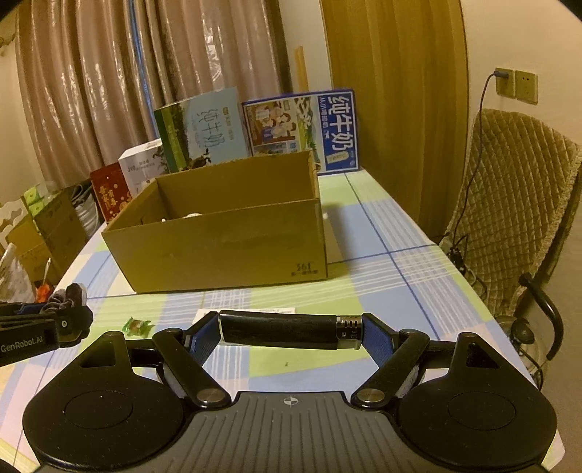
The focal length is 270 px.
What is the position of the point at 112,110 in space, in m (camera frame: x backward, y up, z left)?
(-1.206, 0.845, 1.064)

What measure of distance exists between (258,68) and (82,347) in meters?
1.507

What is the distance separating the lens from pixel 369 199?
567 mm

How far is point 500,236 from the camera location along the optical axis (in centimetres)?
63.3

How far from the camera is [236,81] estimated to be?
127.5 cm

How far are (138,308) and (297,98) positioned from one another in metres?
0.570

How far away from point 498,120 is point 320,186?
57.9 cm

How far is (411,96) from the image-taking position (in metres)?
0.681

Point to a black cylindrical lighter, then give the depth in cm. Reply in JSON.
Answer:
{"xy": [287, 329], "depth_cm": 12.5}

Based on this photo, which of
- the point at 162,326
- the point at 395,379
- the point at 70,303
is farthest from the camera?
the point at 162,326

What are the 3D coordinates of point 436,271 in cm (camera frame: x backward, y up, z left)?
(-36.4, -3.0, -21.8)

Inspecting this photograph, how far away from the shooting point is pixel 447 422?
1.68 inches

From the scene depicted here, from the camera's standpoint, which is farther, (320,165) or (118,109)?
(118,109)

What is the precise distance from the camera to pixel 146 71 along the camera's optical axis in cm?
109.5

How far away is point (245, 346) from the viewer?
0.314m

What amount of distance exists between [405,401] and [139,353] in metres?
0.083

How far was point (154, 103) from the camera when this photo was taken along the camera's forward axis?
47.73 inches

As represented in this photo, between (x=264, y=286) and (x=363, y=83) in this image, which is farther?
(x=363, y=83)

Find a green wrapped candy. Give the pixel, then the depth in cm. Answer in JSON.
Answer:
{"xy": [137, 325], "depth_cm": 34.3}

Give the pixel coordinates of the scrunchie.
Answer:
[56,300]
